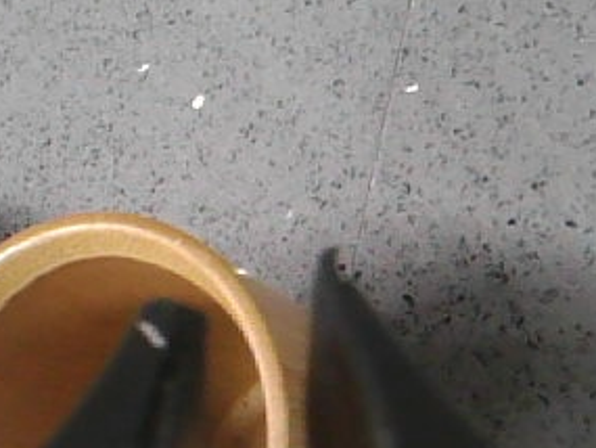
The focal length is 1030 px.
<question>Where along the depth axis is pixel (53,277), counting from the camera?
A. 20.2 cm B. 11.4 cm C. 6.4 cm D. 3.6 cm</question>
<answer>A</answer>
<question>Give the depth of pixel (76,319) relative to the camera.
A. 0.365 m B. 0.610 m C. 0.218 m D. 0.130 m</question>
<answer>C</answer>
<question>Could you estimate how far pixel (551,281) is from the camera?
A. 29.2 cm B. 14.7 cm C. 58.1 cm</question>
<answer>A</answer>
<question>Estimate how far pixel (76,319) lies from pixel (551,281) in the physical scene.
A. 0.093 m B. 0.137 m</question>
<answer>B</answer>
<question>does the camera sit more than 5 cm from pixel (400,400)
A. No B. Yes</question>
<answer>B</answer>
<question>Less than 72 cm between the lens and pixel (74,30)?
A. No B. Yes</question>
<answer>B</answer>
